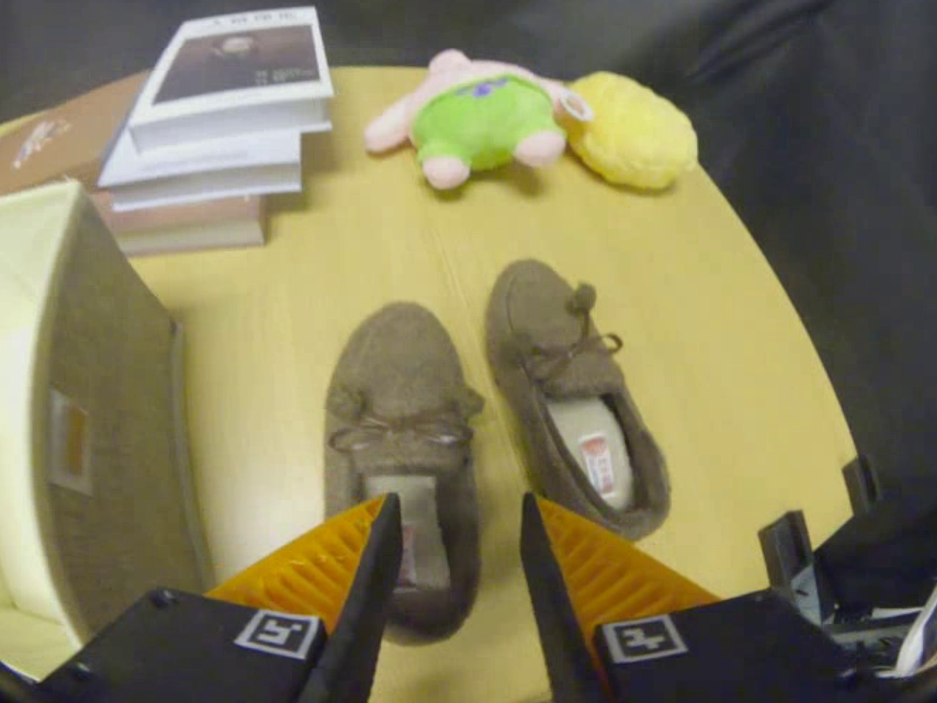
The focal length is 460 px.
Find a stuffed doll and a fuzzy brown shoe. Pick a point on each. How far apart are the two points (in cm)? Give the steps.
Stuffed doll: at (476, 119), depth ≈ 38.2 cm
Fuzzy brown shoe: at (594, 453), depth ≈ 26.4 cm
Offset across the image ≈ 31.3 cm
Depth offset = 38.2 - 26.4 = 11.8 cm
Total distance = √(offset across the image² + depth offset²) = √(31.3² + 11.8²) = 33.5 cm
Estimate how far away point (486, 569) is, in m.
0.262
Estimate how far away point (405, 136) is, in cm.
44.0
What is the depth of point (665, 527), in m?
0.307
